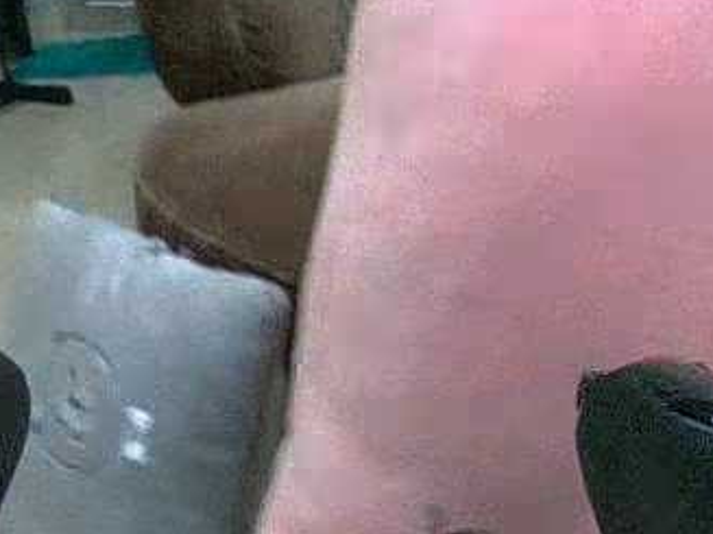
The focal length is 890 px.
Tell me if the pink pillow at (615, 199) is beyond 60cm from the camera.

Nope.

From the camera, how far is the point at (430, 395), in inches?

Its depth is about 13.0in.

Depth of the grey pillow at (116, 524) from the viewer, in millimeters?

I'd say 455mm.

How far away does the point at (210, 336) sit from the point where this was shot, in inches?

It's about 17.3in away.

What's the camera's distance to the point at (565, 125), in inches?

I'd estimate 11.3in.

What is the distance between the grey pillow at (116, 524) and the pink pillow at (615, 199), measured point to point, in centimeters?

Straight line: 30.8cm.

